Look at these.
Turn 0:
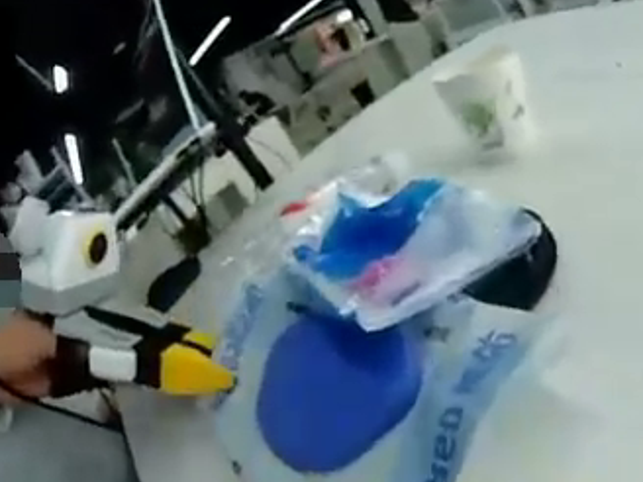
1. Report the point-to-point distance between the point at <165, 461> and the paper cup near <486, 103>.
13.9in
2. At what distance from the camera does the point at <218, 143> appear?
29.9in
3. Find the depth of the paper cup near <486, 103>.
11.0in
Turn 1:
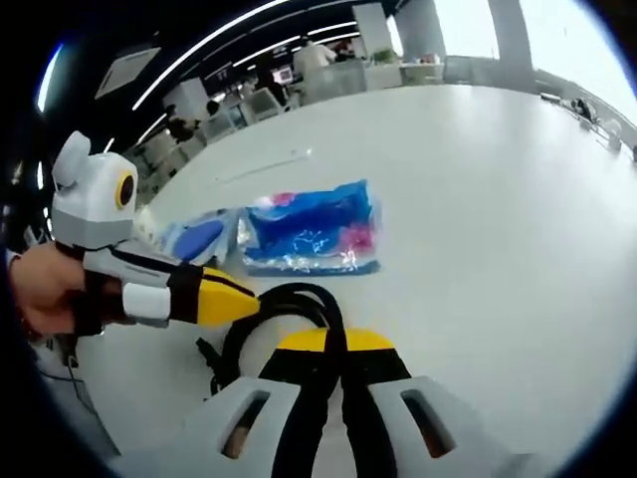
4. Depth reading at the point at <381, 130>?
13.7in
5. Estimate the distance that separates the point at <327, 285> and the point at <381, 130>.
12.3in
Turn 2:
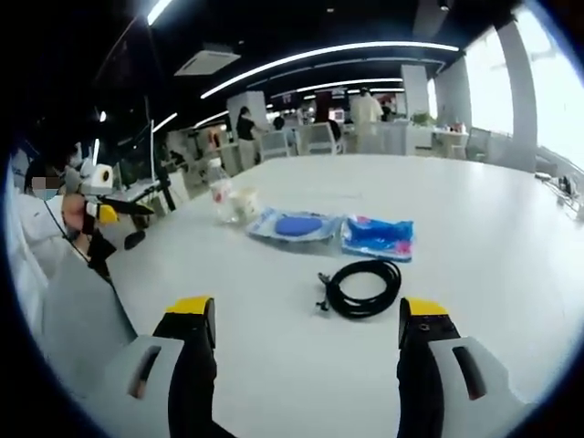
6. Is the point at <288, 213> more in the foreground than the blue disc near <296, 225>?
no
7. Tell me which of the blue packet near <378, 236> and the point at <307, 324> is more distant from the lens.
the blue packet near <378, 236>
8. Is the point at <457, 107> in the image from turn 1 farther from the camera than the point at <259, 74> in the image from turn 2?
no
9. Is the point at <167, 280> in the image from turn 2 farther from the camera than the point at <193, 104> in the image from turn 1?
no
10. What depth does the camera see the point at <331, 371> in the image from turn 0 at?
7.3in
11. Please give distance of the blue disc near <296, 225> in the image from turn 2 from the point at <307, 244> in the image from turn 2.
2.1in
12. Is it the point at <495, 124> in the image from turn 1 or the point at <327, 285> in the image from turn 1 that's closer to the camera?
the point at <327, 285> in the image from turn 1
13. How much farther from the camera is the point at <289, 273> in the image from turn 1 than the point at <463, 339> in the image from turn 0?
1.5in
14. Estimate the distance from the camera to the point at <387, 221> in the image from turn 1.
7.4in
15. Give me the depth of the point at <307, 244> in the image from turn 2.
14.8in
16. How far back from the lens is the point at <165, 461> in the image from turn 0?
10.2in
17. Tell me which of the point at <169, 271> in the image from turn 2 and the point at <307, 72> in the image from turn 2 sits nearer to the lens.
the point at <169, 271> in the image from turn 2
